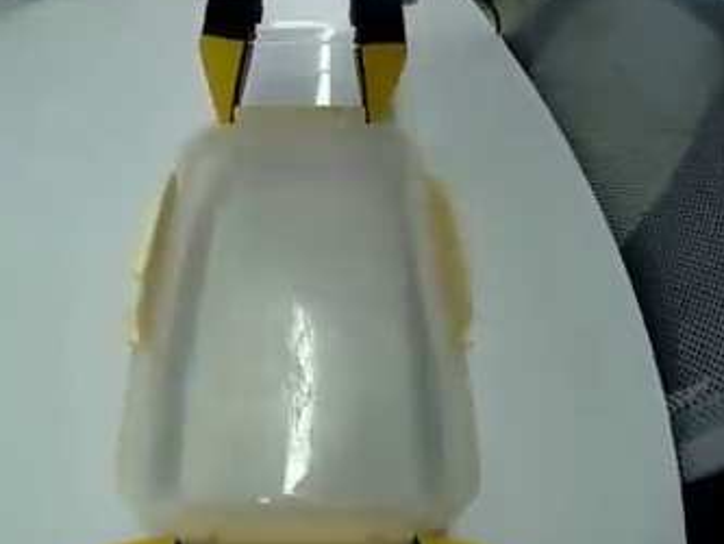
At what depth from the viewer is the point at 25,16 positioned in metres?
0.451

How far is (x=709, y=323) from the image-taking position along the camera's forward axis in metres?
0.202

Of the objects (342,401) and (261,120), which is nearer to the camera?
(342,401)

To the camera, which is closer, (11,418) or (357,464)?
(357,464)

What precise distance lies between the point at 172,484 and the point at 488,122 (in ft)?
0.957

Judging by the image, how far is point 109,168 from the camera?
0.244 meters

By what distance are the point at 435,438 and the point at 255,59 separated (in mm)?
319

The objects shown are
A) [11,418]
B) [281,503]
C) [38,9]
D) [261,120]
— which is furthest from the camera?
[38,9]

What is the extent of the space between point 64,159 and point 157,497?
236mm

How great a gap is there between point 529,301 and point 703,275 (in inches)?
4.81

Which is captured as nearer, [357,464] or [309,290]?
[357,464]

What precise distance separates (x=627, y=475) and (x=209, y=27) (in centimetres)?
27.5

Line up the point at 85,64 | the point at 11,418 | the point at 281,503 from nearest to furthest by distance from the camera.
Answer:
the point at 281,503, the point at 11,418, the point at 85,64

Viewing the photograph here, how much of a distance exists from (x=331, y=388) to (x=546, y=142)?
252 mm

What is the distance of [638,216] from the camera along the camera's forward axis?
0.907 ft

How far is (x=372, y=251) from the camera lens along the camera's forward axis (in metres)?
0.171

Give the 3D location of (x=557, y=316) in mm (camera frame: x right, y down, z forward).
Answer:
(95, 19, 208)

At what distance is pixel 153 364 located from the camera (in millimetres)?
139

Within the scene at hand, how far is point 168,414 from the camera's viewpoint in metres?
0.129

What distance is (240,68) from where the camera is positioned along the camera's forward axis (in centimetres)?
19.8

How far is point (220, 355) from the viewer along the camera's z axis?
0.141m

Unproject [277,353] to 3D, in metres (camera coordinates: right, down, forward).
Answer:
(-0.027, 0.026, 0.143)

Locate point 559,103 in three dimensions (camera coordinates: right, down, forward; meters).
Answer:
(0.184, -0.158, 0.377)
